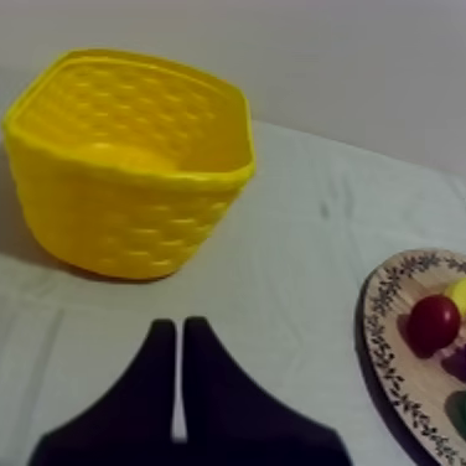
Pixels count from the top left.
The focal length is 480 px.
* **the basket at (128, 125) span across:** 17 cm.
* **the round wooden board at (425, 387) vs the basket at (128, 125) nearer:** The round wooden board.
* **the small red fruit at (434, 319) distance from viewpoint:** 36 cm.
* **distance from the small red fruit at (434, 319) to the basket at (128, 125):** 37 cm.
